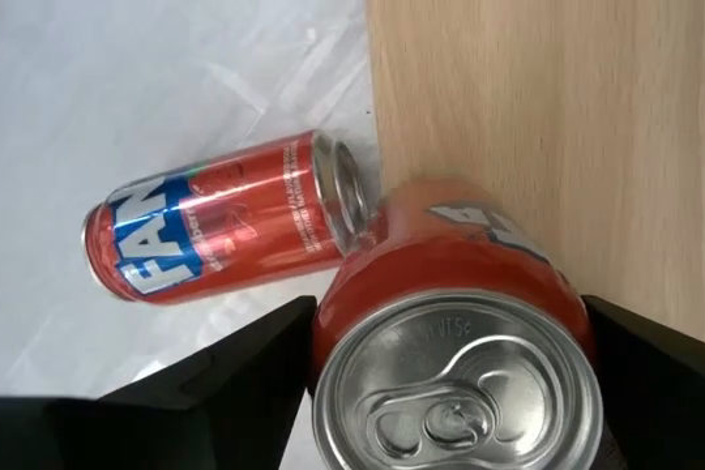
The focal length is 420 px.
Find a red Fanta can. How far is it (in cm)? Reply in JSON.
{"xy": [222, 235], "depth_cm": 17.8}
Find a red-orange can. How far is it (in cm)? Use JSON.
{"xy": [457, 300], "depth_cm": 7.7}
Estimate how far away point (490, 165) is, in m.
0.19
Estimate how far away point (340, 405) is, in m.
0.08
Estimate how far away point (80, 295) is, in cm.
26.2
